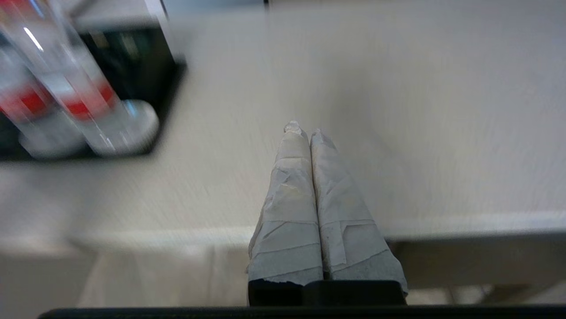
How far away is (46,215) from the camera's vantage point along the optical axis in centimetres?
36.3

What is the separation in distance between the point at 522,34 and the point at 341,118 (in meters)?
0.437

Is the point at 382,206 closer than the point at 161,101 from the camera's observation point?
Yes

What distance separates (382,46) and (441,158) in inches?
10.92

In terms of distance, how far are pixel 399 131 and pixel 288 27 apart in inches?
13.77

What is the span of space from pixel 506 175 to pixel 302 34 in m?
0.441

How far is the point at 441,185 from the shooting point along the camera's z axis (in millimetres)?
351

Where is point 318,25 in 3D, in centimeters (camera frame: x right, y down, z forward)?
(7.5, -29.1, 61.0)

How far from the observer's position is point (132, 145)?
412mm

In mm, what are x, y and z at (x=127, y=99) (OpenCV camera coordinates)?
(-257, -100, 467)

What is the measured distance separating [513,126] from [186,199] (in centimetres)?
46.7

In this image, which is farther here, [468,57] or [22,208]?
[468,57]

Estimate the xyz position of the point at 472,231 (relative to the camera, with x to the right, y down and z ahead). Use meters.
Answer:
(0.220, 0.082, 0.326)

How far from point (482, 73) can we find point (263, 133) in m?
0.392

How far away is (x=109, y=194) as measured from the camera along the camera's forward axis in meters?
0.377

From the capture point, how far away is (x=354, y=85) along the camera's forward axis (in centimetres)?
48.0

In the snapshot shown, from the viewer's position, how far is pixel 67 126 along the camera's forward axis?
43.0cm

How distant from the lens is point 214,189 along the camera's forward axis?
371 millimetres

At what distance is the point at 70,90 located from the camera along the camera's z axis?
1.147 ft

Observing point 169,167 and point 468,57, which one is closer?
point 169,167

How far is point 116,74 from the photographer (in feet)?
1.560
